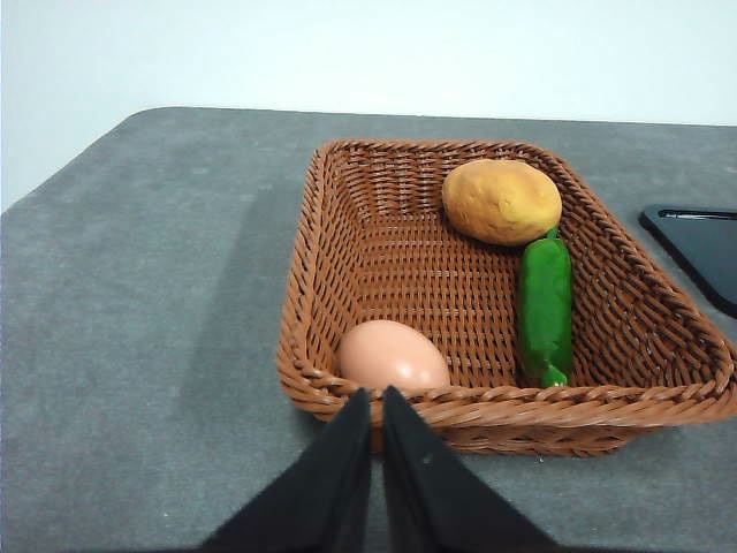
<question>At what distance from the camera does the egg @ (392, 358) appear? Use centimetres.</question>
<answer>approx. 23.5 cm</answer>
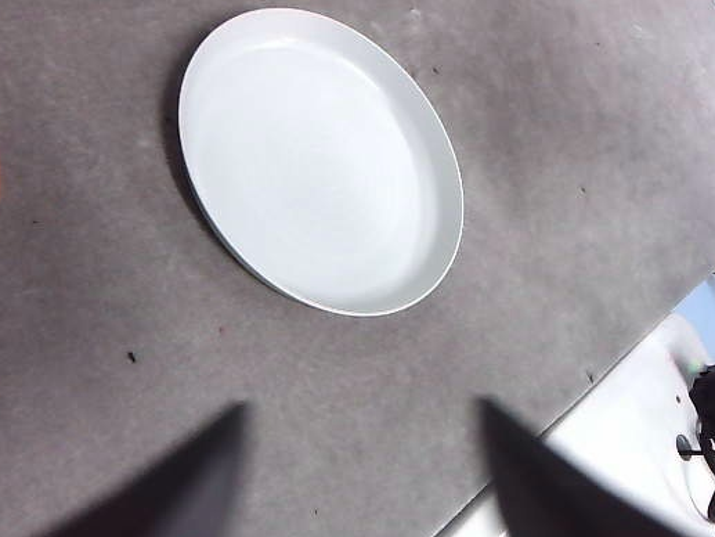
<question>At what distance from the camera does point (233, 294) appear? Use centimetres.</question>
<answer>approx. 31.2 cm</answer>
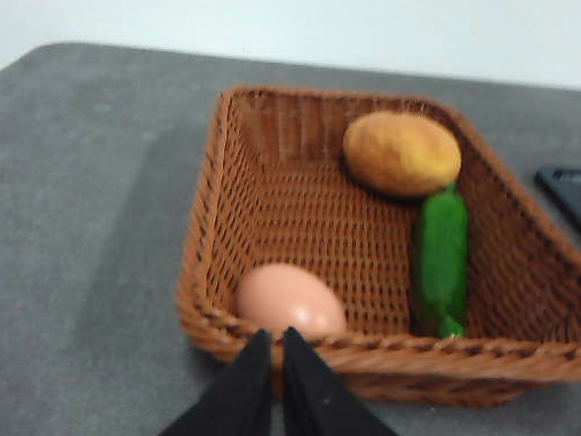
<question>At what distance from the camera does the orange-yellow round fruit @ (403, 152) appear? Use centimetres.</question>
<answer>approx. 35.3 cm</answer>
